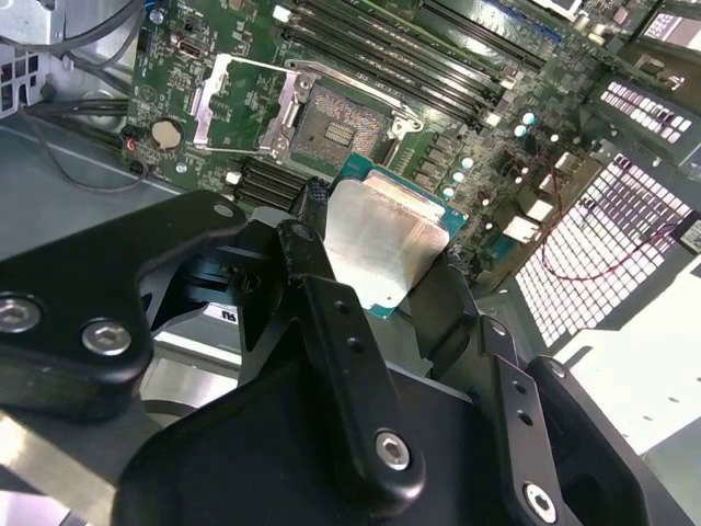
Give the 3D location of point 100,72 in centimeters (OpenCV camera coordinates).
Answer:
(-17.4, -13.2, 30.1)

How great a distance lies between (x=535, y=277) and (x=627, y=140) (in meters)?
0.10

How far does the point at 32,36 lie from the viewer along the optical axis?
20.3 cm

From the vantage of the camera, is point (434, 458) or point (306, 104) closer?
point (434, 458)

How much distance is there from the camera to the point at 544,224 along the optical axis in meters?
0.32

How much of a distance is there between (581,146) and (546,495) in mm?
299

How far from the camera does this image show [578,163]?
30.2cm

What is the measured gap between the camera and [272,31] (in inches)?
10.68

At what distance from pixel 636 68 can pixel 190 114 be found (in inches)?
10.77

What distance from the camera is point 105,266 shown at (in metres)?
0.07

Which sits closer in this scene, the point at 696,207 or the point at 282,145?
the point at 696,207

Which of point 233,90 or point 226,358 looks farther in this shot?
point 233,90

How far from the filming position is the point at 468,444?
0.08 metres

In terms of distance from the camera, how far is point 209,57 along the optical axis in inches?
11.14

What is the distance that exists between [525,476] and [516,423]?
1.2 cm

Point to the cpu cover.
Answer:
[210, 101]

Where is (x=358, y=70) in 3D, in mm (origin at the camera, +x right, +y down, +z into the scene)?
(7, -124, 283)

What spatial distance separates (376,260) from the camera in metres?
0.15
